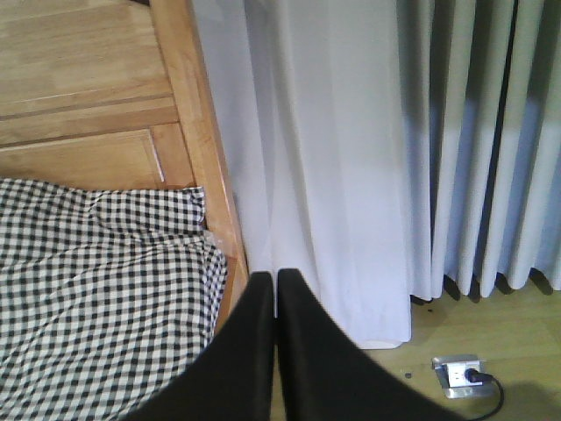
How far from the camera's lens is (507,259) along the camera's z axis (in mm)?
1300

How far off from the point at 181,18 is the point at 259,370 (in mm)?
800

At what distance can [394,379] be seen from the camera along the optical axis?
0.224 feet

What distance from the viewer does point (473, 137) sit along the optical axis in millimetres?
1102

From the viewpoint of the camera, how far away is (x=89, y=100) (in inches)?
33.66

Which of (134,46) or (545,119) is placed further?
(545,119)

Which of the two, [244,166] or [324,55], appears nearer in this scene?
[324,55]

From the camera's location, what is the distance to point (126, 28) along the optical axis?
79.4cm

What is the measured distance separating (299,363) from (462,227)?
50.09 inches

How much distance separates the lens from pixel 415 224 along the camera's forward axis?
3.883 ft

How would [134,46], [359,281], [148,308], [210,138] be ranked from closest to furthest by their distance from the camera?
[148,308], [134,46], [210,138], [359,281]

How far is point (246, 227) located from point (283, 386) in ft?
3.133

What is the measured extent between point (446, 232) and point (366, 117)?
0.456m

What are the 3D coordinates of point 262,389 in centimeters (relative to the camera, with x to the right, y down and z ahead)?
(-0.1, 3.0, 6.6)

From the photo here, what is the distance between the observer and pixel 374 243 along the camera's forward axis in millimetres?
1063

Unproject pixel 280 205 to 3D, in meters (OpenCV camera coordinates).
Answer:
(0.023, 0.033, 1.046)

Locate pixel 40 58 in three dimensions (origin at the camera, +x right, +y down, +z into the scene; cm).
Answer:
(-43.1, -25.0, 81.9)

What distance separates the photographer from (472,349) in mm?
1196

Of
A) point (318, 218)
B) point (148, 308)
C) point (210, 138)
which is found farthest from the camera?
point (318, 218)

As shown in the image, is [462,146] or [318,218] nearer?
[318,218]

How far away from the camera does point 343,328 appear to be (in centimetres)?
112.8

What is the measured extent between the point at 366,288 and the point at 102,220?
65.1cm

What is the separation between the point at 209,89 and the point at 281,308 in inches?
32.76
